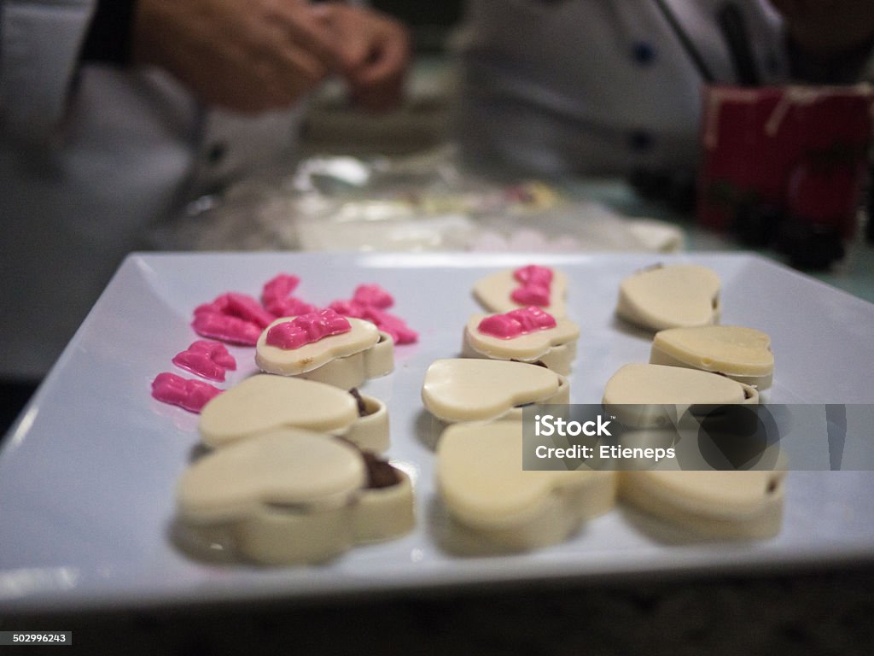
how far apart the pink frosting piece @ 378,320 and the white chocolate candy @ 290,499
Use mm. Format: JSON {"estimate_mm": 112}
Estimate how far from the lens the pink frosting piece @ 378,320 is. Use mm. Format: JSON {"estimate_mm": 332}
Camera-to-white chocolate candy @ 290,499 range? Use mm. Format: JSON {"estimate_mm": 229}
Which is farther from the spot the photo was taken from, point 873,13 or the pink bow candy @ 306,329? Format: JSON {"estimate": "point 873,13"}
